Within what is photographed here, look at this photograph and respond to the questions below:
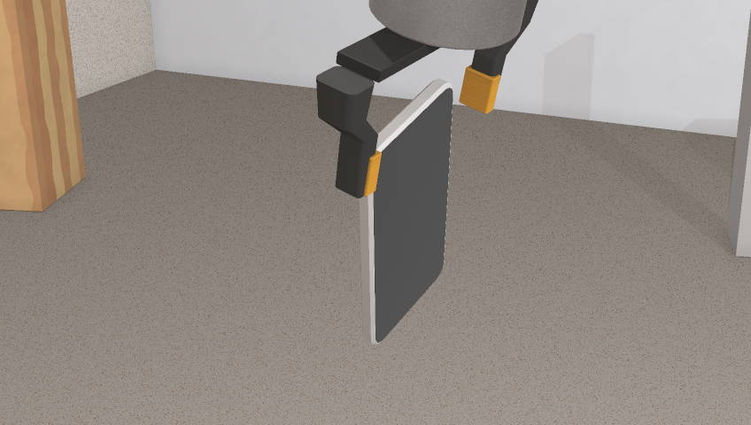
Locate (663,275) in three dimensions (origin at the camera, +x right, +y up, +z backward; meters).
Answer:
(0.602, -0.132, -2.289)

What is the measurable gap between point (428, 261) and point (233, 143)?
2.64 meters

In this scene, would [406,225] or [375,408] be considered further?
[375,408]

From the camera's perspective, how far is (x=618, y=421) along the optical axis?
1.77 metres

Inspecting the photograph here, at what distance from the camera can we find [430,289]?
2.24 m

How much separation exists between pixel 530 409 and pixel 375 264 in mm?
1340

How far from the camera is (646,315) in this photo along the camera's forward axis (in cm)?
211.9

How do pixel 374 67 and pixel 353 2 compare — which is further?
pixel 353 2

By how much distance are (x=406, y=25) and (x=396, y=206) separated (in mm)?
99

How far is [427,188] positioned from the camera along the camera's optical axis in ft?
1.77

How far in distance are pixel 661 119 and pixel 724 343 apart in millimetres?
1362

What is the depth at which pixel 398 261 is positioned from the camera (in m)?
0.55

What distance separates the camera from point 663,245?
2438 millimetres

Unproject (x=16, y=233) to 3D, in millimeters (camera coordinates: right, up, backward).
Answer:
(-838, -49, -2557)

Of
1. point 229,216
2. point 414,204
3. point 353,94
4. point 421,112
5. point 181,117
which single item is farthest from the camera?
point 181,117

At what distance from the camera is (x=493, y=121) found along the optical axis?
3350 mm

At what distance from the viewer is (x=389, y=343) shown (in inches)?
79.87

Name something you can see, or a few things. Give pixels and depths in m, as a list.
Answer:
- phone [406, 211]: 0.529 m
